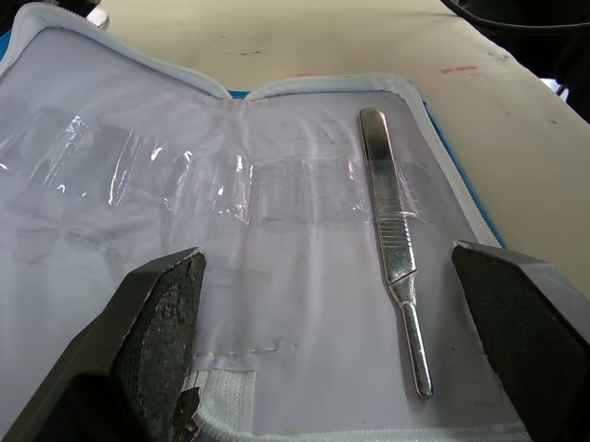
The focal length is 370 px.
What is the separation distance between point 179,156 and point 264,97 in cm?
5.5

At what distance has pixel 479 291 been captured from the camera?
0.083 meters

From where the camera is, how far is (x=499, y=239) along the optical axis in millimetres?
105

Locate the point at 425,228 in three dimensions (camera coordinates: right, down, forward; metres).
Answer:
(0.039, 0.002, 0.110)

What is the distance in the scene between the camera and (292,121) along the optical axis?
15.1 cm

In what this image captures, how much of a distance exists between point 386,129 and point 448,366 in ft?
0.302

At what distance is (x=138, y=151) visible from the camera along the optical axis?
0.420 feet

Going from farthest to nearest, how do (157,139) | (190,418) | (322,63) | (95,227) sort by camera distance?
(322,63) > (157,139) > (95,227) > (190,418)

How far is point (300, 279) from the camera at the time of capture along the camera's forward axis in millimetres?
99

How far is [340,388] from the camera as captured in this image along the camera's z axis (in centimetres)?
8.0

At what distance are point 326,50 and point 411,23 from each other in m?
0.075

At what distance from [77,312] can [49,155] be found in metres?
0.062

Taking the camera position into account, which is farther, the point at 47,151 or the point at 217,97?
the point at 217,97

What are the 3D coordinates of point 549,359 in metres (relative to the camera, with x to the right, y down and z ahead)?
(0.044, 0.024, 0.063)

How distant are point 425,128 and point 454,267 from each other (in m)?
0.066

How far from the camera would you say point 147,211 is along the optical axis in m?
0.112

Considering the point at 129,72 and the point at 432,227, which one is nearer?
the point at 432,227

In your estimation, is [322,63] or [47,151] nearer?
[47,151]

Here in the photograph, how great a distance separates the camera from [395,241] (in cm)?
10.6

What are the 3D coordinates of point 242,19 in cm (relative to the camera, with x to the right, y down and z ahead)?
(-3.8, -14.5, 26.1)

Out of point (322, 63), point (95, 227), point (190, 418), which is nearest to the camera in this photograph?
point (190, 418)

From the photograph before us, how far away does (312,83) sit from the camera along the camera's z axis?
170mm

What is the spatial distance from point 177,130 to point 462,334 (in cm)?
11.9
